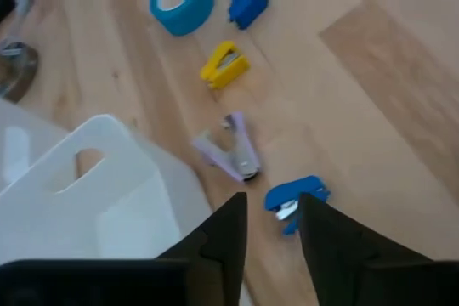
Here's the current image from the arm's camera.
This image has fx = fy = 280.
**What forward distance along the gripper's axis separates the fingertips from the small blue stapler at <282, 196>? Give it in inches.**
2.2 inches

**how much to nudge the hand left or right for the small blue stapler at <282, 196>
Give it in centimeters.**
right by 1.0 centimeters

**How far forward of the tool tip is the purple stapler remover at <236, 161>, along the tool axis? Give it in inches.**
3.5 inches

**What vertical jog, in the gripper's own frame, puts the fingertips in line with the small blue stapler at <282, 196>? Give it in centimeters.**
down by 2.7 centimeters

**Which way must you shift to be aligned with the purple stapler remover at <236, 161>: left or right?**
left

